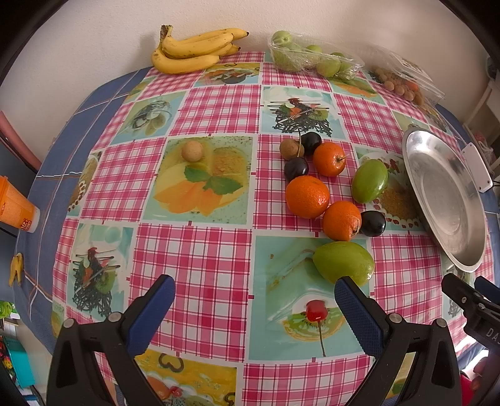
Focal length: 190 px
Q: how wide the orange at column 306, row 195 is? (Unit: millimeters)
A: 40 mm
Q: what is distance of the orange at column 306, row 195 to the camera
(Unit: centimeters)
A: 15.6 cm, roughly.
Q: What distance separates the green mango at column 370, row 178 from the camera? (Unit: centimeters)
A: Approximately 16.5 cm.
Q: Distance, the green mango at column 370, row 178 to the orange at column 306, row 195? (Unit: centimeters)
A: About 7.8 cm, straight-line.
